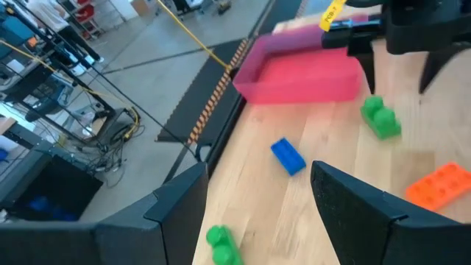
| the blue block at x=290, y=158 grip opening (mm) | 33 |
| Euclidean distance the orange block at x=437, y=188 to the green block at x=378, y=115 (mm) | 121 |
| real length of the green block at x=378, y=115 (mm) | 68 |
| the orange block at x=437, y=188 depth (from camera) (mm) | 271 |
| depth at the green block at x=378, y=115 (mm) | 347 |
